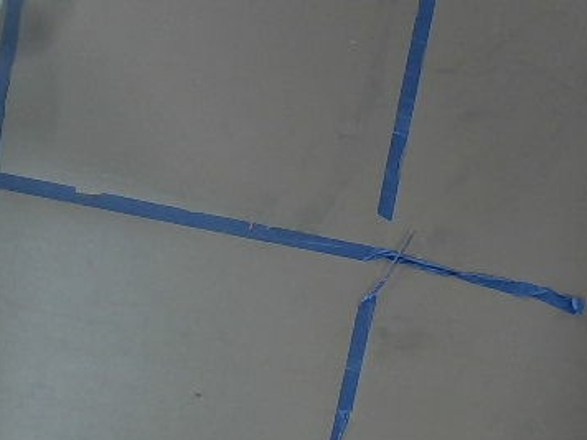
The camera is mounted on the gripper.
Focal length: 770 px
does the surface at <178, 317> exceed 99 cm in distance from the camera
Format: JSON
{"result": false}
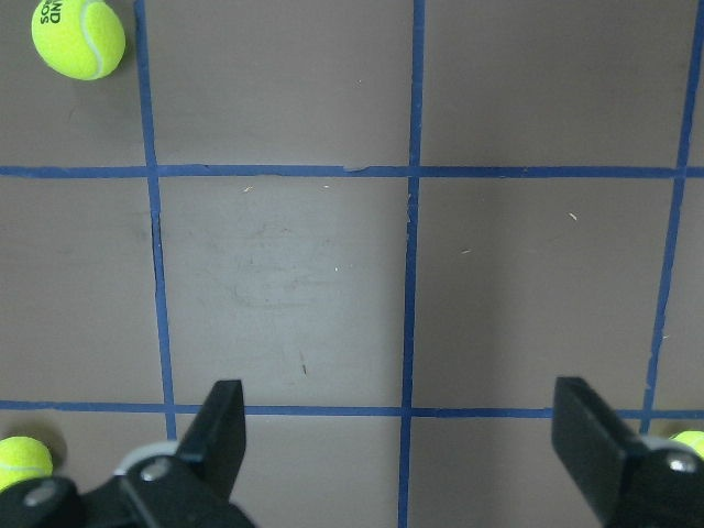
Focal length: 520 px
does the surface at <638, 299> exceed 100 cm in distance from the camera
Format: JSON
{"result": false}
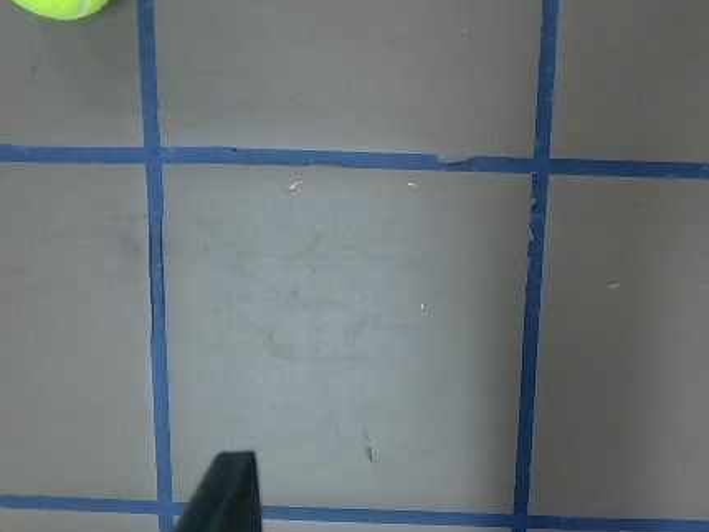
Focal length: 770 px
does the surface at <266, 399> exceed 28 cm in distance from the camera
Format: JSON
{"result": true}
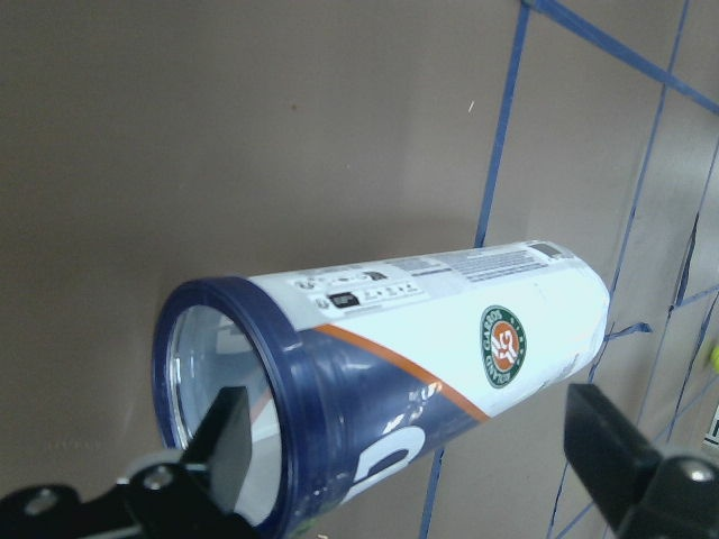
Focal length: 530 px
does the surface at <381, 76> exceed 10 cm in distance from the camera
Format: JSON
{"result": true}
